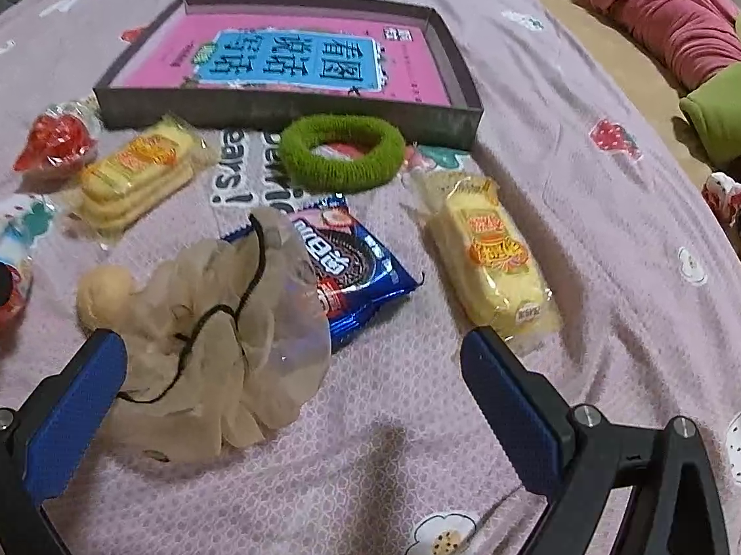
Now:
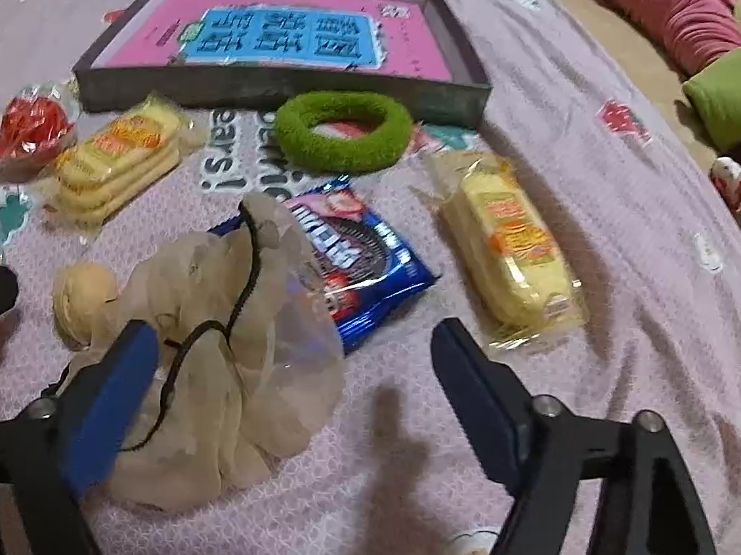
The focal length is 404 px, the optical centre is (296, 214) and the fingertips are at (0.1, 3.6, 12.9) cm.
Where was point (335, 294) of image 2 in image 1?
[326, 296]
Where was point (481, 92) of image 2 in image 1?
[473, 115]
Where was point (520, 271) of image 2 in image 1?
[493, 280]
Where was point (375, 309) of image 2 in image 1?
[361, 311]
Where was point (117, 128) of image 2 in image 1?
[136, 145]
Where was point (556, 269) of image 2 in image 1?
[530, 279]
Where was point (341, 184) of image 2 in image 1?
[337, 200]
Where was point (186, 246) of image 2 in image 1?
[200, 251]
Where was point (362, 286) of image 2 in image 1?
[350, 290]
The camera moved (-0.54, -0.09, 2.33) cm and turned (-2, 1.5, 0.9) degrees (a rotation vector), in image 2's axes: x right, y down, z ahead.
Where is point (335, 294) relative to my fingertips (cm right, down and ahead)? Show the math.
In image 1: (326, 296)
Lens distortion: small
Without the rotation = (326, 296) rotated by (2, -1.5, -0.9) degrees = (316, 281)
Disparity in x = 316 - 335 = -19 px
Pixels from centre = 316 - 296 = 20 px
Depth = (focal length * move right - pixels from centre * move ahead) / disparity = (404 * (-0.54) - 20 * 2.33) / (-19) = (-218.16 - 46.6) / (-19) = -264.76 / (-19) = 13.9 cm
Right of the camera = (x - centre x) * depth / focal length = (335 - 296) * 13.9 / 404 = 1.3 cm
Down from the camera = (y - centre y) * depth / focal length = (294 - 214) * 13.9 / 404 = 2.8 cm
Offset = (right, down, depth) - fingertips = (1.3, 2.8, 13.9) - (0.1, 3.6, 12.9) = (1.2, -0.8, 1.0) cm
If I closed now, would that point be between the fingertips? maybe
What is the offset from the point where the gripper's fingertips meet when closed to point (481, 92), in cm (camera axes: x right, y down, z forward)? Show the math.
In image 1: (473, 115)
Lens distortion: too large to triangulate
Depth by eye: about 24.6 cm
Right of the camera: about 12.6 cm
Down from the camera: about -8.3 cm
Offset = (right, down, depth) - fingertips = (12.6, -8.3, 24.6) - (0.1, 3.6, 12.9) = (12.5, -11.9, 11.7) cm
If I closed now, would that point be between the fingertips? no
